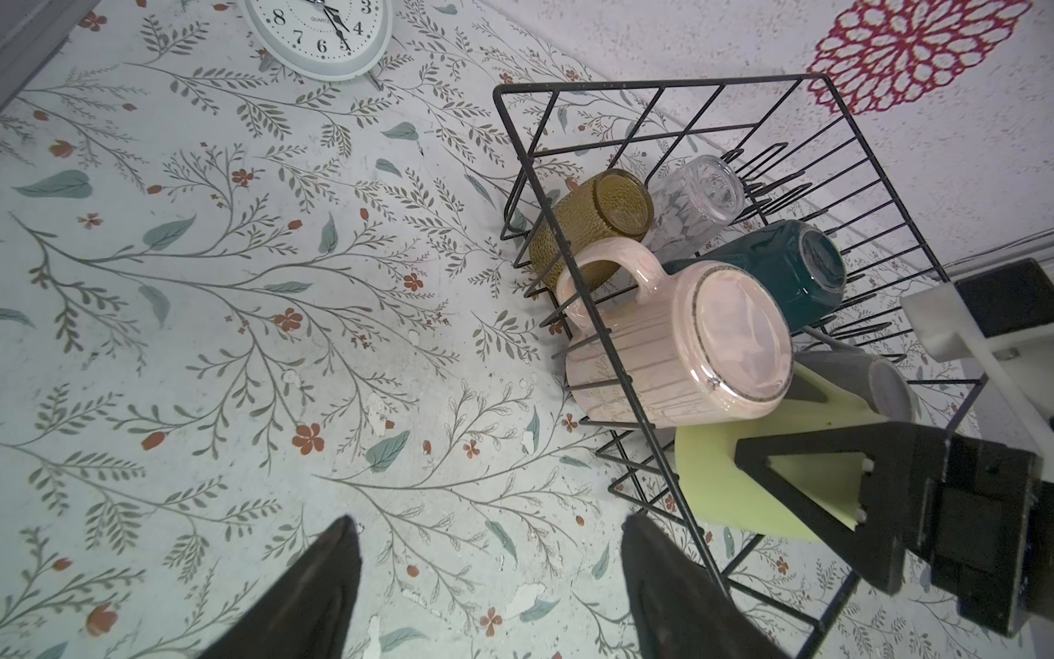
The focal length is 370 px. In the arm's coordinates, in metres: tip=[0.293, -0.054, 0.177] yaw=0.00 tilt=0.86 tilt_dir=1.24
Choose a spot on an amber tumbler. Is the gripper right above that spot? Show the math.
Amber tumbler: at (609, 209)
Where the gripper would land: (412, 491)
Offset right in the picture ≈ 0.098 m
Offset up in the picture ≈ 0.160 m
Picture right, in the arm's axes = (cos(yaw), sin(yaw)) = (cos(0.00), sin(0.00)) = (1.000, 0.000)
Picture up, in the arm's axes = (-sin(yaw), cos(yaw)) = (0.000, 1.000)
Move = offset right * picture right + offset up * picture up = 0.098 * (1.000, 0.000) + 0.160 * (0.000, 1.000) = (0.098, 0.160) m
New position = tip + move = (0.293, -0.054) + (0.098, 0.160) = (0.391, 0.106) m
Length of the move = sqrt(0.098^2 + 0.160^2) = 0.188 m
Lined up (within 0.02 m)? 0.188 >= 0.02, so no
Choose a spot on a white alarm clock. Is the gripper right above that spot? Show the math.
White alarm clock: at (327, 37)
Where the gripper would land: (412, 491)
Offset right in the picture ≈ -0.088 m
Offset up in the picture ≈ 0.288 m
Picture right, in the arm's axes = (cos(yaw), sin(yaw)) = (cos(0.00), sin(0.00)) = (1.000, 0.000)
Picture up, in the arm's axes = (-sin(yaw), cos(yaw)) = (0.000, 1.000)
Move = offset right * picture right + offset up * picture up = -0.088 * (1.000, 0.000) + 0.288 * (0.000, 1.000) = (-0.088, 0.288) m
New position = tip + move = (0.293, -0.054) + (-0.088, 0.288) = (0.205, 0.234) m
Length of the move = sqrt((-0.088)^2 + 0.288^2) = 0.301 m
Lined up (within 0.02 m)? 0.301 >= 0.02, so no
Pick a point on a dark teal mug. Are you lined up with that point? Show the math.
Dark teal mug: at (788, 255)
Where the gripper would land: (412, 491)
Offset right in the picture ≈ 0.214 m
Offset up in the picture ≈ 0.135 m
Picture right, in the arm's axes = (cos(yaw), sin(yaw)) = (cos(0.00), sin(0.00)) = (1.000, 0.000)
Picture up, in the arm's axes = (-sin(yaw), cos(yaw)) = (0.000, 1.000)
Move = offset right * picture right + offset up * picture up = 0.214 * (1.000, 0.000) + 0.135 * (0.000, 1.000) = (0.214, 0.135) m
New position = tip + move = (0.293, -0.054) + (0.214, 0.135) = (0.507, 0.081) m
Length of the move = sqrt(0.214^2 + 0.135^2) = 0.253 m
Lined up (within 0.02 m)? 0.253 >= 0.02, so no
